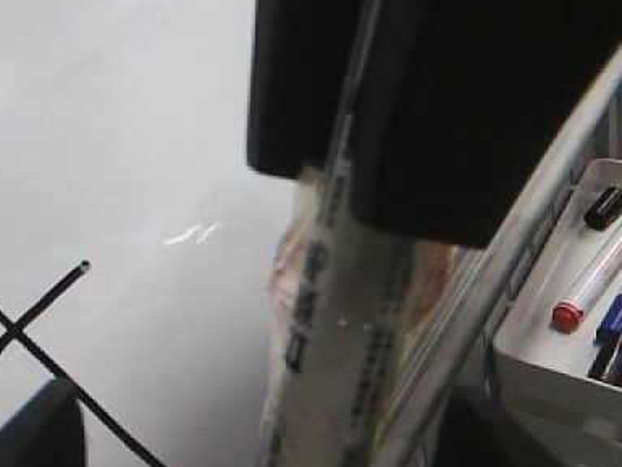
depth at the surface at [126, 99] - 25 centimeters.
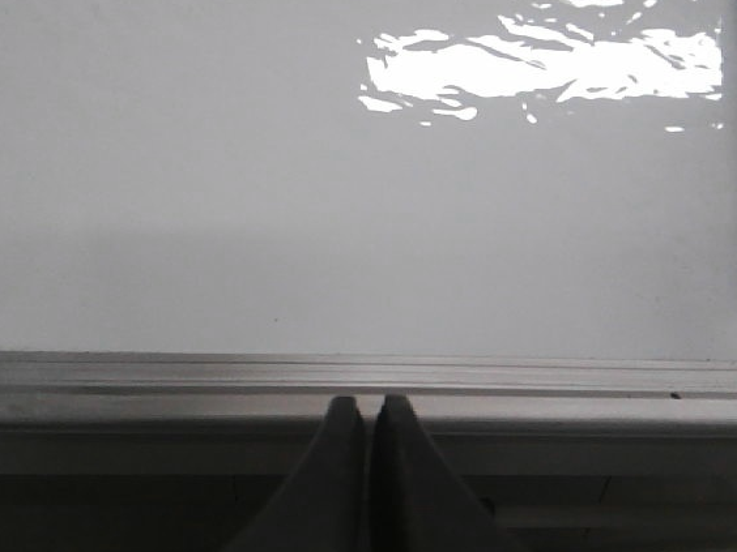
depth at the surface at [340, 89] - 19 centimeters.
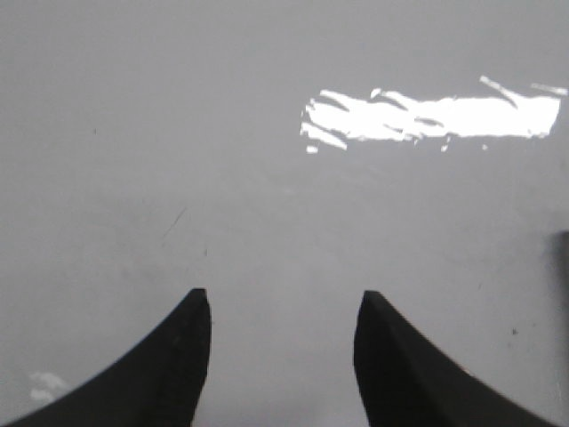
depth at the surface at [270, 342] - 19 centimeters.
